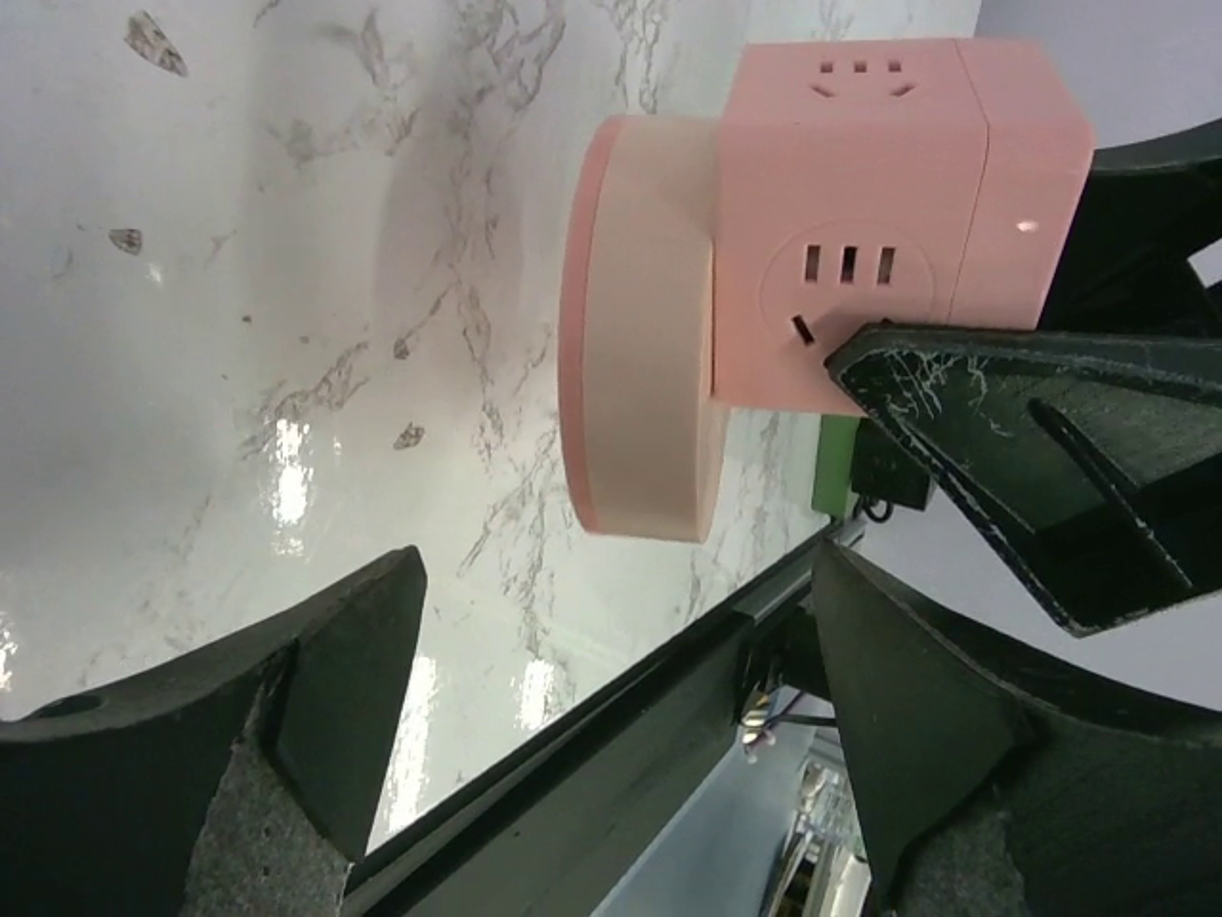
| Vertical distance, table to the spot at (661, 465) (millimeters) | 85 |
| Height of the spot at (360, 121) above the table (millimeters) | 0 |
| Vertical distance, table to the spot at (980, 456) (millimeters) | 139 |
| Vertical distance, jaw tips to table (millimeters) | 81 |
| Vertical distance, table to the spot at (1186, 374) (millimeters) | 166 |
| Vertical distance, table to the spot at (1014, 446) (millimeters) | 144 |
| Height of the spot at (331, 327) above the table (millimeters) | 0 |
